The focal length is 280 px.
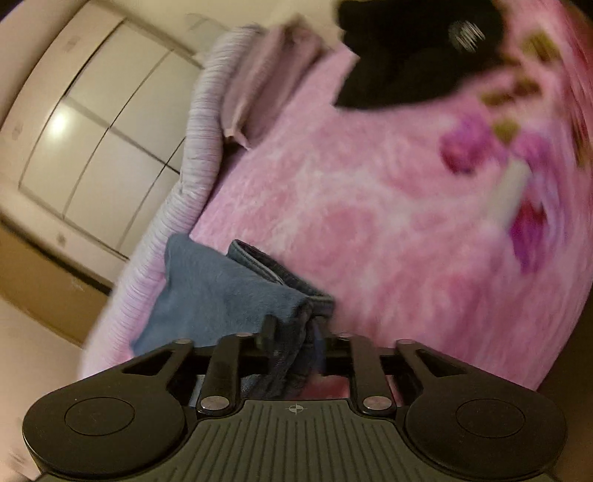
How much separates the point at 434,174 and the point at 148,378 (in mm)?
219

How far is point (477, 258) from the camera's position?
14.2 cm

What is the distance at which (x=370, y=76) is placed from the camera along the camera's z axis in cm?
29.6

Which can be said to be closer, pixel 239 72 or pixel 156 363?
pixel 156 363

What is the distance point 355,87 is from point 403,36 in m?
0.13

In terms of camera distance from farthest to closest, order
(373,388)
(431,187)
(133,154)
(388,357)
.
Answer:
(133,154) → (431,187) → (388,357) → (373,388)

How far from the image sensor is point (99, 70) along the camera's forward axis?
1.30 metres

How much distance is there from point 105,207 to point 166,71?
109.7 centimetres

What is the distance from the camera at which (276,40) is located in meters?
0.65

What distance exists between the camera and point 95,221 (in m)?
1.68

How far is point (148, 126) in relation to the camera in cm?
163.3

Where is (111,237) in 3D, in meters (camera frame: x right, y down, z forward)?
(-1.410, -0.122, 1.768)

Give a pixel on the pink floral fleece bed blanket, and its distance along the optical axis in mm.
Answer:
[371, 223], 225 mm

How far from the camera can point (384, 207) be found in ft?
0.72

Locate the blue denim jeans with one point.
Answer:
(222,293)

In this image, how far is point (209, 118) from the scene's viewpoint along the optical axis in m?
0.74

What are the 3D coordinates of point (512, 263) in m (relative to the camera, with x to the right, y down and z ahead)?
(0.142, 0.007, 0.142)

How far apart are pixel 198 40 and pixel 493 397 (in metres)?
2.10

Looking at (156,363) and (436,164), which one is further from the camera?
(436,164)
